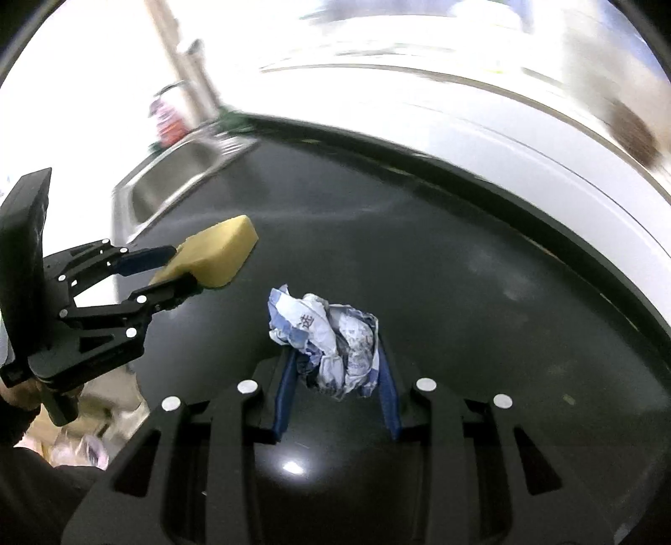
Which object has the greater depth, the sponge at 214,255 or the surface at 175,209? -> The surface at 175,209
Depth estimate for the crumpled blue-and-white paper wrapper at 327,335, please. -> 10.3 cm
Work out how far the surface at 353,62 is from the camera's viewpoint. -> 29.5 cm
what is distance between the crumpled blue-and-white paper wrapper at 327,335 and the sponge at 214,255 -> 10.5 cm
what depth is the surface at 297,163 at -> 45.5 cm
